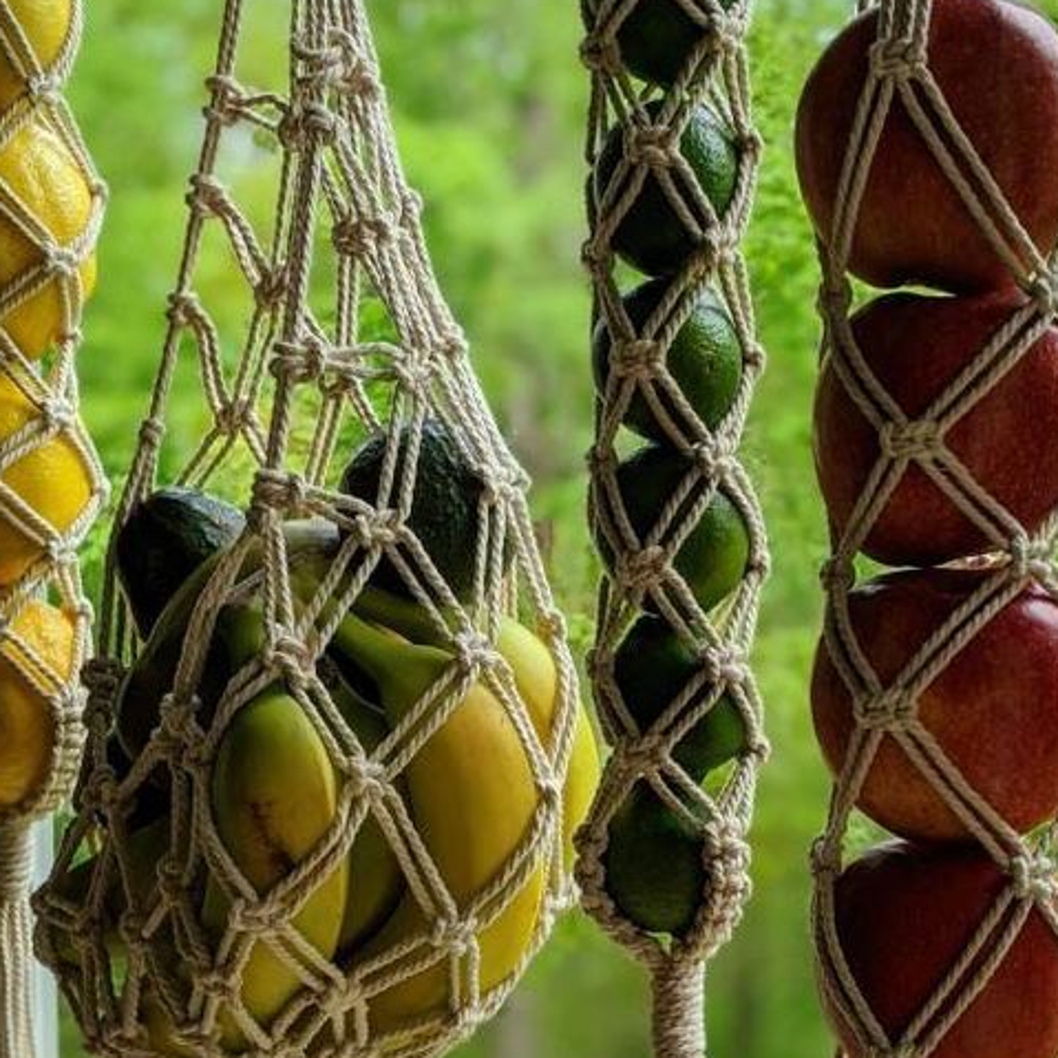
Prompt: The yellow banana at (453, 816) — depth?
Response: Somewhere near 93.7 centimeters.

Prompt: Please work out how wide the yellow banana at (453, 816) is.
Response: Roughly 3.5 centimeters.

